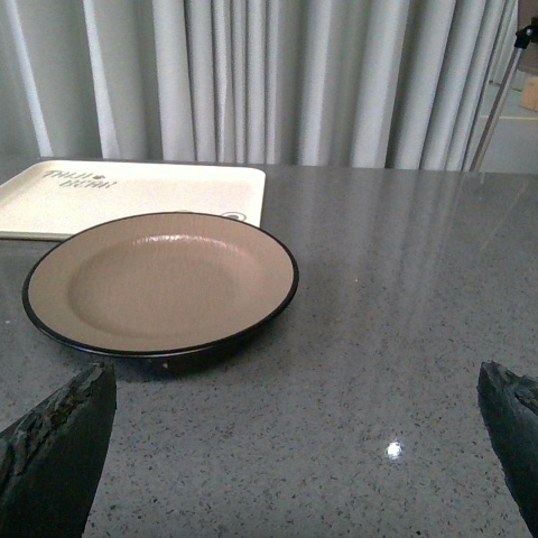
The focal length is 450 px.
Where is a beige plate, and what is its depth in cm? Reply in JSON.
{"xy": [155, 285], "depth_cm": 39.7}
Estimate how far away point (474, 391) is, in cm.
32.1
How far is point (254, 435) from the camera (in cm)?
28.3
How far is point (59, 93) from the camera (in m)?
0.752
